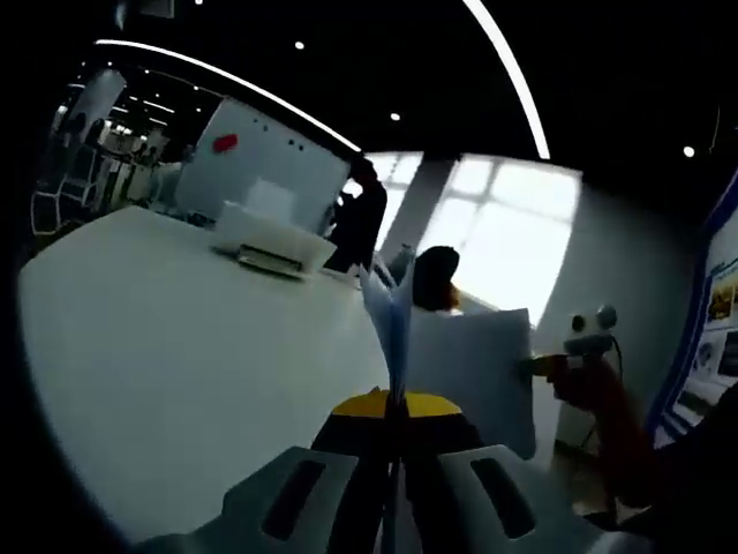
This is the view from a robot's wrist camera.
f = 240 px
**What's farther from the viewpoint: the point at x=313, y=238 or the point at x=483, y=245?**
point at x=483, y=245

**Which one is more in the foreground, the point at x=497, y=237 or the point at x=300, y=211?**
point at x=300, y=211

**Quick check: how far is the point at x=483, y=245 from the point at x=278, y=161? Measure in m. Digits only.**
2.3

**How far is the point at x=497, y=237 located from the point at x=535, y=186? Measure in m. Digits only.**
0.8

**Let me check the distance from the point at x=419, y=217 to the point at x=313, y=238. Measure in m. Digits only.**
2.6

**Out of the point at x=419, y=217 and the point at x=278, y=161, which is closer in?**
point at x=278, y=161

